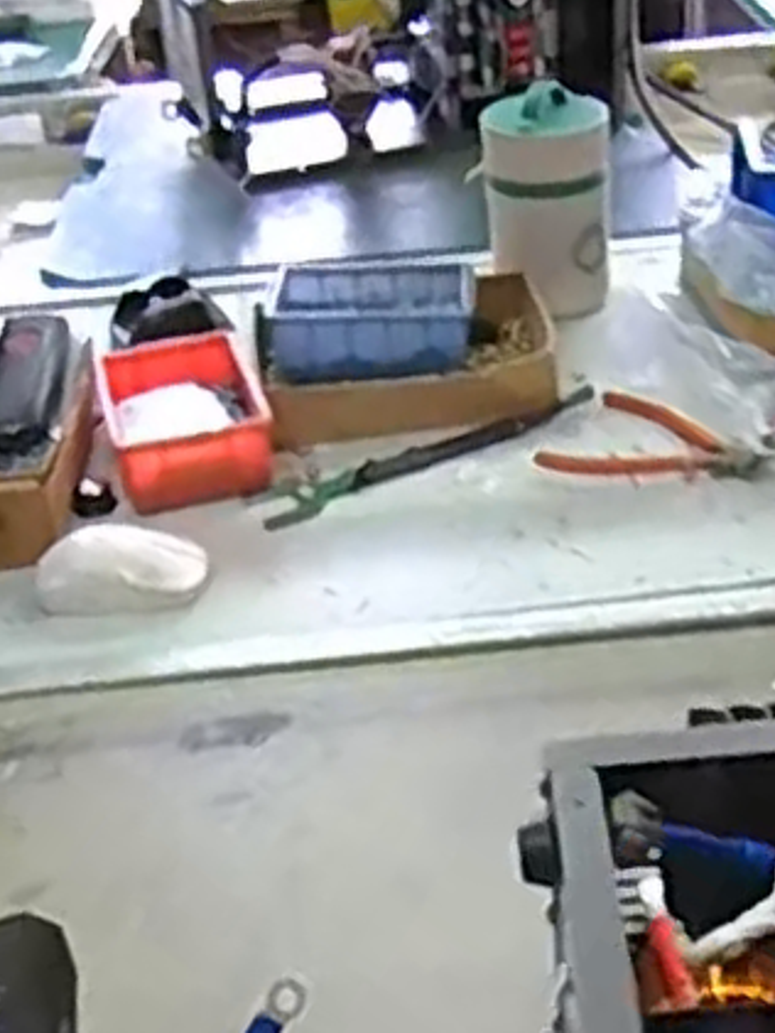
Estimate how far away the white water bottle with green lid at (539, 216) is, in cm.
112.2
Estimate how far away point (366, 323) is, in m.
1.02
